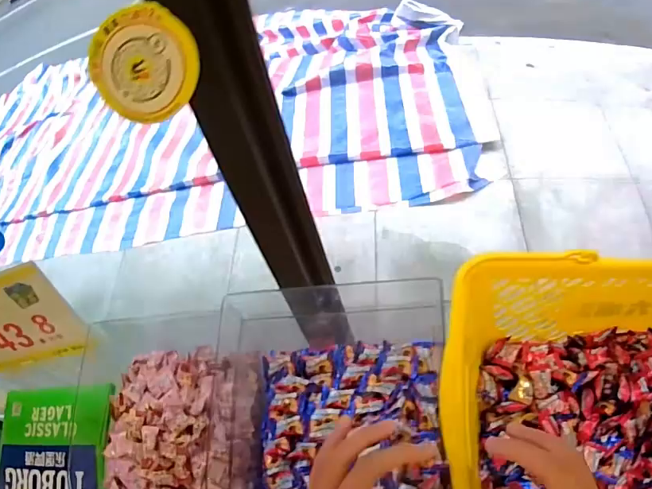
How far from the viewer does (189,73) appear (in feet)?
1.000

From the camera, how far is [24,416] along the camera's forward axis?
30.93 inches

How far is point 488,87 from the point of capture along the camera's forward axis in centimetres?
262.4

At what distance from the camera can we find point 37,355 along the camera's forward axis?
72.2cm

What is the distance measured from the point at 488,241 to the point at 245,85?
5.356 feet

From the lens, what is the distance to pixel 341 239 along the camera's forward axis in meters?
2.117

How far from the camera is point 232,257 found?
220.6 cm

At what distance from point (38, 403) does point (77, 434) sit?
0.450 ft

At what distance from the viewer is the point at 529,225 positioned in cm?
196.0

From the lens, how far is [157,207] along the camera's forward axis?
2495 mm

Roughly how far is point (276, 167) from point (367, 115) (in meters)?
2.212

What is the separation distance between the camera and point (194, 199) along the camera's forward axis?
2445 mm

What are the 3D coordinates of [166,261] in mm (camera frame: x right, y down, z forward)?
(-745, 57, 2195)

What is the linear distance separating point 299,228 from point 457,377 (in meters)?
0.284

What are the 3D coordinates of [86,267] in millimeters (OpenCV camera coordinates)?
(-1209, 64, 2238)

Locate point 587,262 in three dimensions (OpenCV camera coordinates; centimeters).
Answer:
(26.4, 1.1, 44.6)

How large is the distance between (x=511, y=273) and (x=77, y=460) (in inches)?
29.94
